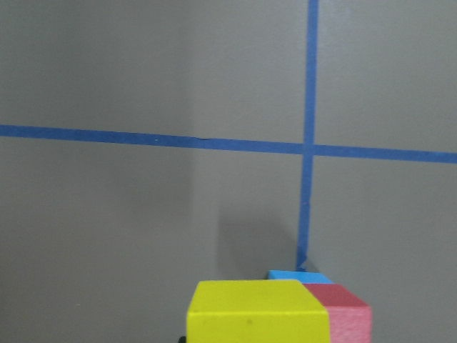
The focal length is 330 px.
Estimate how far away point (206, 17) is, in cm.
30.0
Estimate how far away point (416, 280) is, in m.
0.307
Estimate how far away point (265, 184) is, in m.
0.300
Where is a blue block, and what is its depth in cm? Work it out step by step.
Location: (276, 274)
Endpoints: (268, 275), (328, 279)
Apparent size = sqrt((328 - 268)^2 + (279 - 275)^2) = 60 px
Actual size: about 5.1 cm
Distance = focal length * actual size / apparent size = 330 * 5.1 / 60 = 28.0 cm
